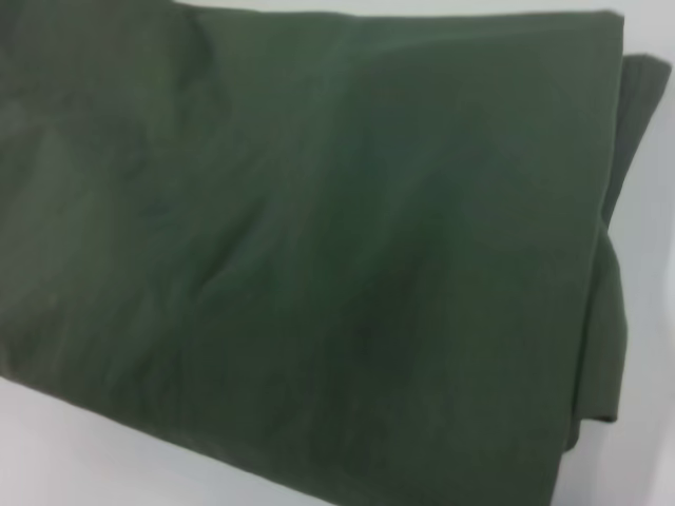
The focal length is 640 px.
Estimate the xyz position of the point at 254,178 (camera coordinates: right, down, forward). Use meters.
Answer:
(-0.037, -0.031, 0.262)

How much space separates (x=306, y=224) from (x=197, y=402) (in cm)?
7.5

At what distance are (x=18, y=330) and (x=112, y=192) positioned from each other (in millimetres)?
68

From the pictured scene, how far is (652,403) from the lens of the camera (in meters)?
0.202

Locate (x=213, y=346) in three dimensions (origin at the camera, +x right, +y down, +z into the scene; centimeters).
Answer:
(-4.7, 3.3, 22.9)

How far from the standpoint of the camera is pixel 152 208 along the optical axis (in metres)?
0.269

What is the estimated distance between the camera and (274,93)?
282 millimetres

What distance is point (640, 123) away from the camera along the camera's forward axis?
23.6 centimetres

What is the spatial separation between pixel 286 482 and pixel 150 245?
109 millimetres

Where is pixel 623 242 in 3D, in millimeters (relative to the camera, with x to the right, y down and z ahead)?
(100, -4, 230)

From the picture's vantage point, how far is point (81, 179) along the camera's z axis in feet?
0.953

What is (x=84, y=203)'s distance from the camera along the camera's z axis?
28.2 cm

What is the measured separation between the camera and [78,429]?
244 millimetres

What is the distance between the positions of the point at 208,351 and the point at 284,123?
103 mm

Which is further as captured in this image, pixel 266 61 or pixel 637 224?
pixel 266 61

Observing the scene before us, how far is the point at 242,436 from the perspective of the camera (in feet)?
0.704

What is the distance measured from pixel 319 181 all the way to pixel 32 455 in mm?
150

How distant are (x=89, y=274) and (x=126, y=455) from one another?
0.074 m

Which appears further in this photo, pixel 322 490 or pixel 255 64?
pixel 255 64

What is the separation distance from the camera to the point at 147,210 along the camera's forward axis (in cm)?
26.9
